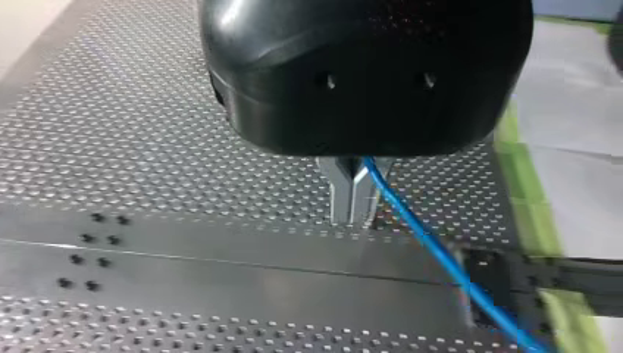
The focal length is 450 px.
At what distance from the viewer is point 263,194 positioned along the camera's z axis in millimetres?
591

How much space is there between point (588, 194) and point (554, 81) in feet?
0.968

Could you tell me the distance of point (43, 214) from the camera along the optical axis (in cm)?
54.4

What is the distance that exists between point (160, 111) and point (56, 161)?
162mm

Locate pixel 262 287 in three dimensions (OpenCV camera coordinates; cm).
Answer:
(-6.1, 10.9, 50.0)

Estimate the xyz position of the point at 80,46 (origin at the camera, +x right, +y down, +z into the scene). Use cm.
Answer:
(-41.3, -25.2, 78.4)

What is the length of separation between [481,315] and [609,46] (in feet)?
2.497

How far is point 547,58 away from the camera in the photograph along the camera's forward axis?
2.906ft

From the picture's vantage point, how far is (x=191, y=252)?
52.4cm

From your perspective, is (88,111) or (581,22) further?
(581,22)

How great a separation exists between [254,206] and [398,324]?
22.9 centimetres

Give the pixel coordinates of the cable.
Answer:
(441, 255)

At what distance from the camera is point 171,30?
841mm

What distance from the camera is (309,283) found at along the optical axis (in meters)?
0.508

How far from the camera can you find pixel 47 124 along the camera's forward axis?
64.8cm

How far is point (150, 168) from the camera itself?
607mm

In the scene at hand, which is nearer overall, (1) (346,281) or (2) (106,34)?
(1) (346,281)

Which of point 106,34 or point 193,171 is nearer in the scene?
point 193,171
